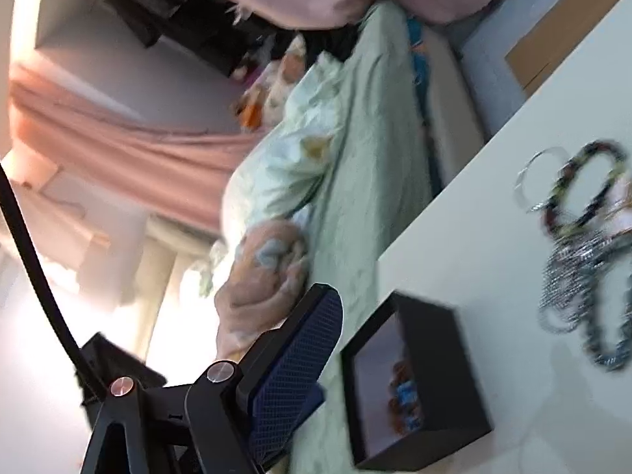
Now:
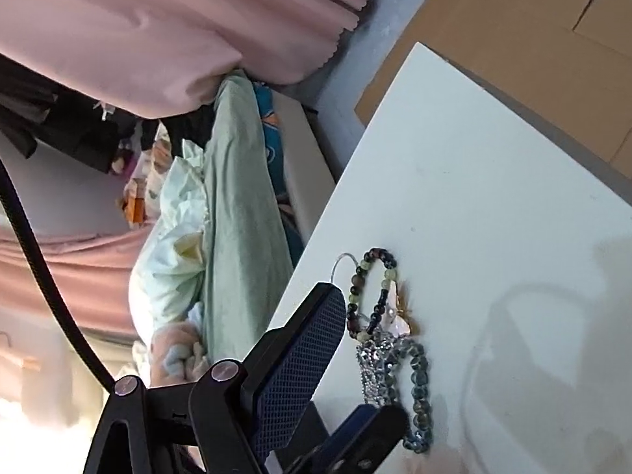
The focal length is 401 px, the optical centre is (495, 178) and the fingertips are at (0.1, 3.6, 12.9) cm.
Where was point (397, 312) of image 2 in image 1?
[625, 206]
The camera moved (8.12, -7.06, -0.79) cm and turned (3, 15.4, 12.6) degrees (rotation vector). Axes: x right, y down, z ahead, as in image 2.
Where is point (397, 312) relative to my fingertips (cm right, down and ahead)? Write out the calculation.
Same point in image 1: (625, 206)
Lens distortion: too large to triangulate
Estimated depth ≈ 25.1 cm
Right of the camera ≈ -6.5 cm
Down from the camera ≈ 8.9 cm
From the fingertips = (right, down, depth) - fingertips = (-6.5, 8.9, 25.1) - (0.1, 3.6, 12.9) = (-6.6, 5.3, 12.2) cm
Would the fingertips close on that exact spot? no
